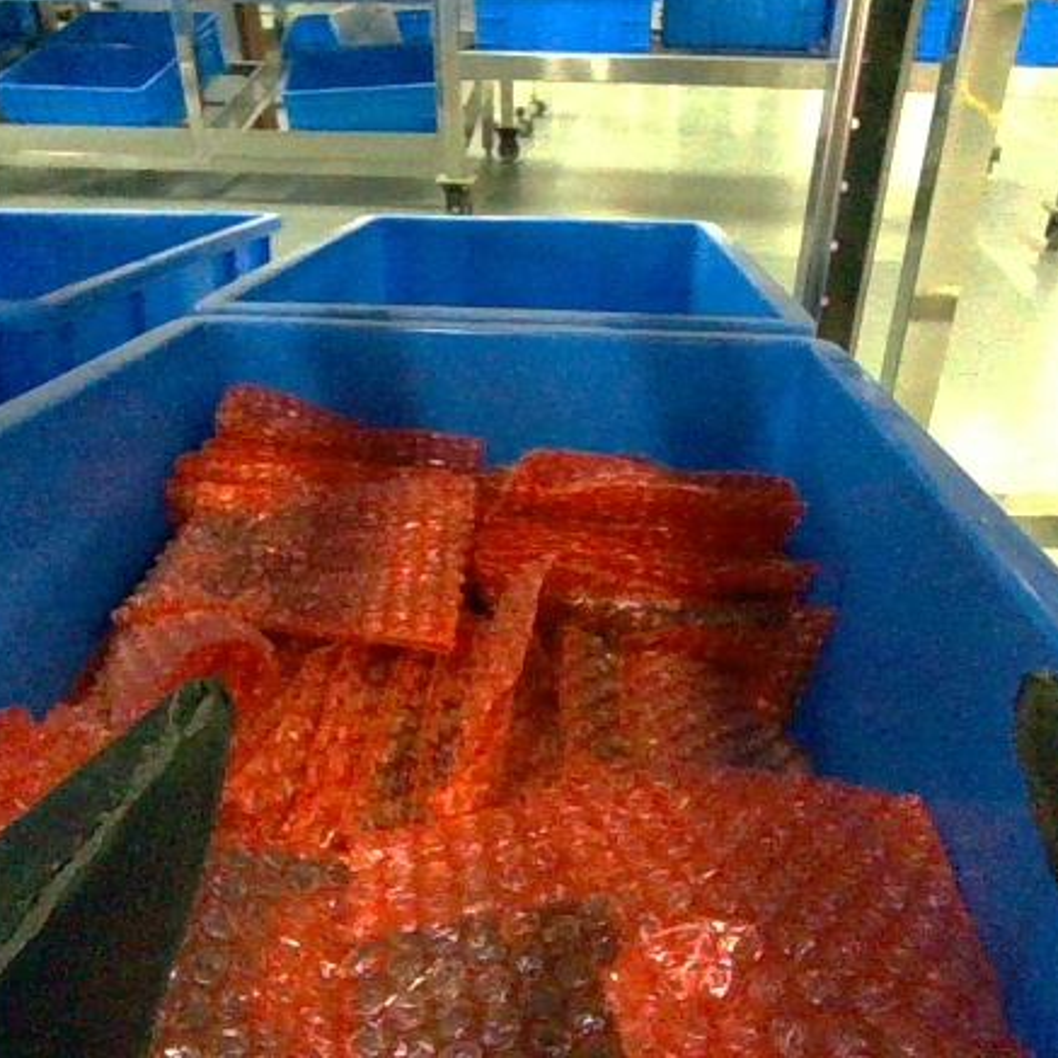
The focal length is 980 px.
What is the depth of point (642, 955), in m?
0.22
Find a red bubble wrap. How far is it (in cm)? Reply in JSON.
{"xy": [345, 562], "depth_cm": 40.1}
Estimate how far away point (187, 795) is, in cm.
8.9
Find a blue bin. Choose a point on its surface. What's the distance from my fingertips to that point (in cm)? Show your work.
Where the fingertips would meet: pixel (612, 719), depth ~ 10.1 cm
Blue bin: pixel (429, 269), depth ~ 96.7 cm
Ahead = object depth - fingertip depth = 96.7 - 10.1 = 86.6 cm
Right of the fingertips ~ -10.5 cm
Down from the fingertips ~ -25.2 cm
Distance = sqrt(ahead**2 + right**2 + down**2) = sqrt(86.6**2 + (-10.5)**2 + (-25.2)**2) = 90.8 cm
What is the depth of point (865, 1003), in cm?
21.0
